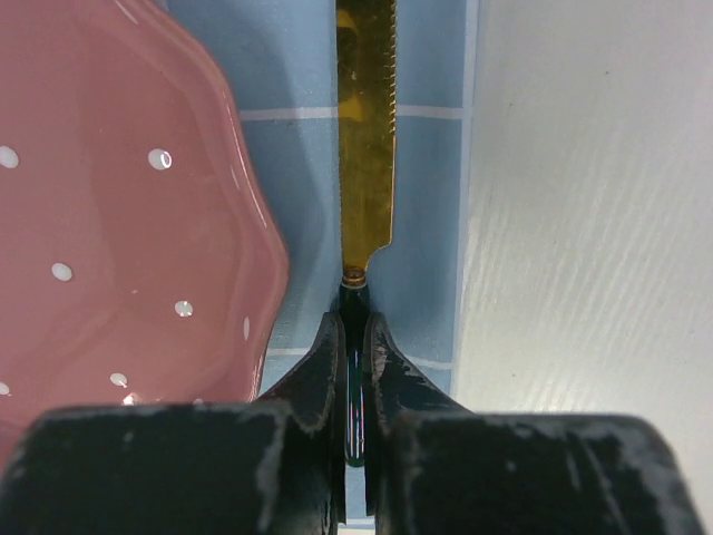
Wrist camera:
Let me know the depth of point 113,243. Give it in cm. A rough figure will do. ~13 cm.
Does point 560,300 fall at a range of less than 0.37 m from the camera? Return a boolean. True
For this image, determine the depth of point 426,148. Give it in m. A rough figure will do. ~0.13 m.
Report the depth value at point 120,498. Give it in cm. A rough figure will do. ~3 cm.
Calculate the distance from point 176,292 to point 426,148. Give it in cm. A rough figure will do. ~9 cm.
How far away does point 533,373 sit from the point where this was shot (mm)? ~162 mm.
